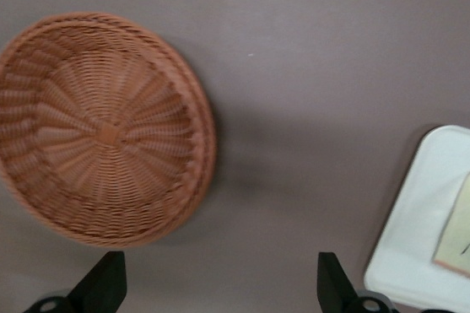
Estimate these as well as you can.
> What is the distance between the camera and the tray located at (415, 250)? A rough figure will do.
Approx. 465 mm.
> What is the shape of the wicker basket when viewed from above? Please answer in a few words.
Round
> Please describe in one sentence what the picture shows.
The picture shows a brown woven basket on the left and part of a white object with a pale yellow item on it on the right, both resting on a plain grey-brown surface, with black gripper fingers visible at the bottom edge.
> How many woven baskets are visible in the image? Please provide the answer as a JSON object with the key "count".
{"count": 1}
